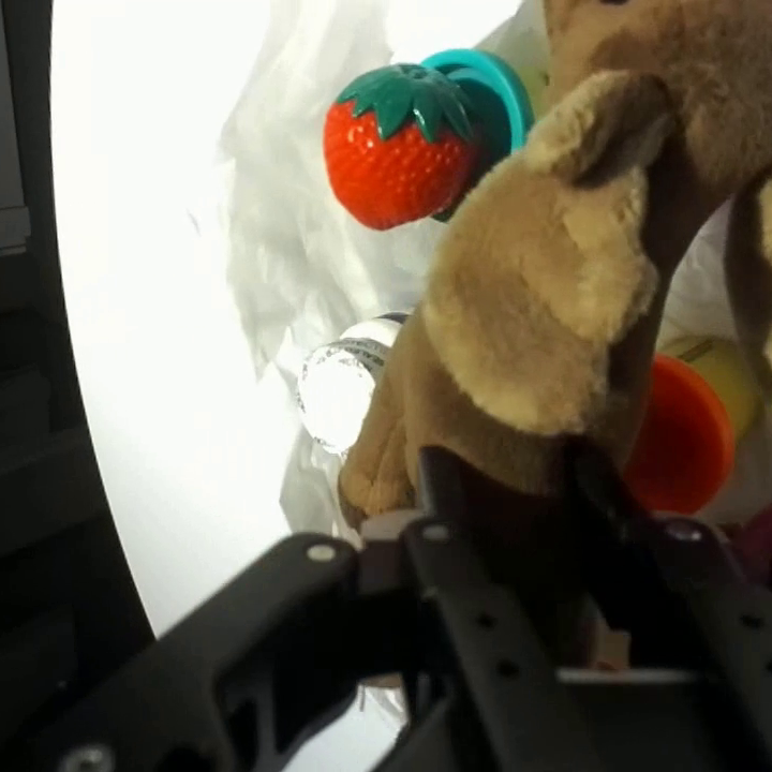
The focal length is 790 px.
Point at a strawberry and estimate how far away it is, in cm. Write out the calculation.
Pixel: (391, 156)
Endpoints: (377, 68), (420, 219)
Apparent size = √((420 - 377)² + (219 - 68)²) = 157 px
Real size ≈ 4.2 cm
Depth = focal length × real size / apparent size = 790 × 4.2 / 157 = 21.1 cm
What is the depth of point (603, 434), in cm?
15.4
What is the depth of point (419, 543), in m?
0.12
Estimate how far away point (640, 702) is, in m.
0.09
